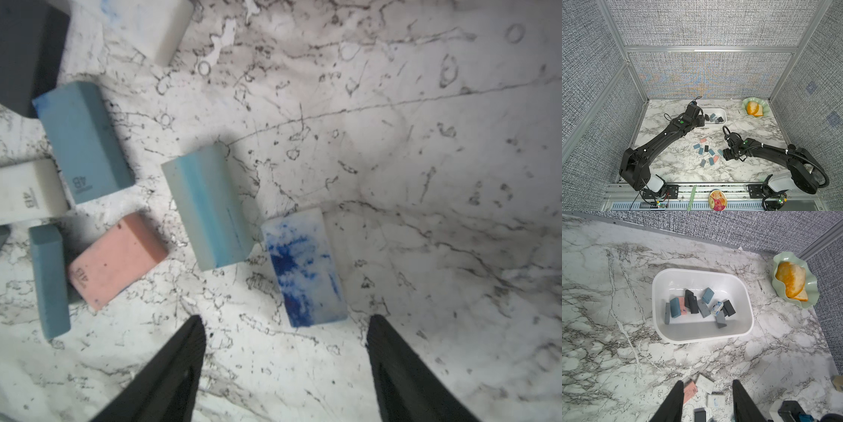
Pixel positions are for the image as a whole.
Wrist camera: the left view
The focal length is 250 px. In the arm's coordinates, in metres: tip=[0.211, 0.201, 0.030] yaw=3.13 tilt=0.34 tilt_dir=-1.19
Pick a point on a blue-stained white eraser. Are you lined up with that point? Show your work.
Blue-stained white eraser: at (304, 267)
Where the gripper would land: (293, 311)
Error right in the picture ~ 0.005 m
Error up in the picture ~ 0.020 m
Picture right, in the arm's axes = (cos(yaw), sin(yaw)) = (cos(3.13), sin(3.13)) = (-1.000, 0.012)
Picture up, in the arm's axes = (-sin(yaw), cos(yaw)) = (-0.012, -1.000)
Move = error right * picture right + error up * picture up = 0.005 * (-1.000, 0.012) + 0.020 * (-0.012, -1.000) = (-0.005, -0.020) m
Goal = tip + move = (0.211, 0.201) + (-0.005, -0.020) = (0.206, 0.181) m
Length of the move = sqrt((-0.005)**2 + (-0.020)**2) = 0.021 m
Lined up (within 0.02 m)? 0.021 >= 0.02, so no
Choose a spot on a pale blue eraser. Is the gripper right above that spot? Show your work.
Pale blue eraser: at (209, 209)
Where the gripper would land: (293, 311)
Error right in the picture ~ -0.033 m
Error up in the picture ~ 0.043 m
Picture right, in the arm's axes = (cos(yaw), sin(yaw)) = (cos(3.13), sin(3.13)) = (-1.000, 0.012)
Picture up, in the arm's axes = (-sin(yaw), cos(yaw)) = (-0.012, -1.000)
Move = error right * picture right + error up * picture up = -0.033 * (-1.000, 0.012) + 0.043 * (-0.012, -1.000) = (0.032, -0.043) m
Goal = tip + move = (0.211, 0.201) + (0.032, -0.043) = (0.243, 0.158) m
Length of the move = sqrt(0.032**2 + (-0.043)**2) = 0.054 m
Lined up (within 0.02 m)? 0.054 >= 0.02, so no
